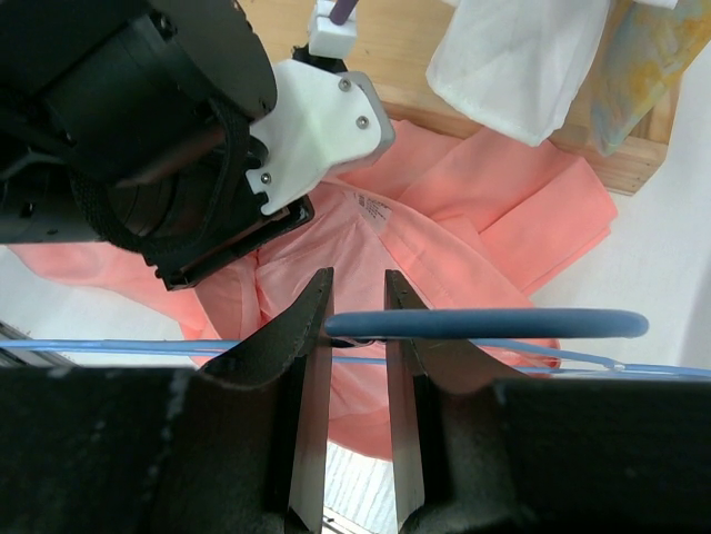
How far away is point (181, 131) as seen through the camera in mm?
128

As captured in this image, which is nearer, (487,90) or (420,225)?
(487,90)

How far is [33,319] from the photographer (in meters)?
0.389

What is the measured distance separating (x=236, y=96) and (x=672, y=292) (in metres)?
0.365

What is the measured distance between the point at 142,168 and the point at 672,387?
0.140 meters

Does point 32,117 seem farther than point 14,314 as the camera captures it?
No

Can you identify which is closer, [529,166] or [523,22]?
[523,22]

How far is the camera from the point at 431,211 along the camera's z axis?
13.82 inches

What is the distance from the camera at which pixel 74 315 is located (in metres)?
0.388

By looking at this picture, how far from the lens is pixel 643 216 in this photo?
373mm

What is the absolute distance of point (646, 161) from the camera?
0.335m

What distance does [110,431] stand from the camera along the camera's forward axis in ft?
0.114

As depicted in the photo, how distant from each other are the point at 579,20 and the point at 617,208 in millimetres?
255

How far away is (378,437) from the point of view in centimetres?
29.9

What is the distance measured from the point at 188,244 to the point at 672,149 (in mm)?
421

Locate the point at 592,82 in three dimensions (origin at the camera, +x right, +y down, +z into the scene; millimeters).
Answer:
(136, -98, 259)

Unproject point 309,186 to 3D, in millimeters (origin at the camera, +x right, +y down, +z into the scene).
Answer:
(-25, -31, 207)
